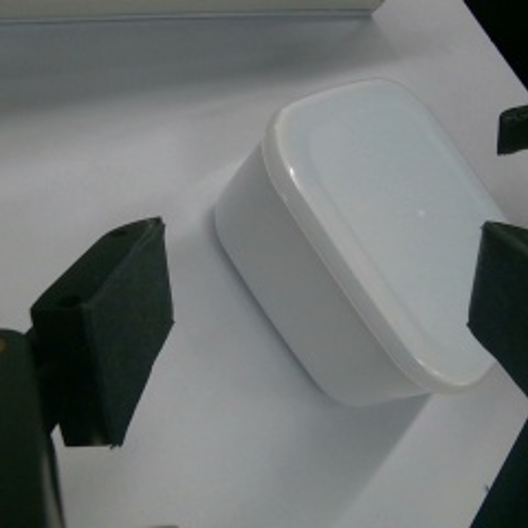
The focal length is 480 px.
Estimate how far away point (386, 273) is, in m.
0.164
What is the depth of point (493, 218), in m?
0.222
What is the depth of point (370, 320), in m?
0.160
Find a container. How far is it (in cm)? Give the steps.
Position in the image: (364, 236)
Endpoints: (279, 113), (468, 386)
Span in the image = √((468 - 279)² + (386 - 113)²) = 332 px
Real span ≈ 11.4 cm
Depth = focal length × real span / span in the image = 480 × 11.4 / 332 = 16.5 cm
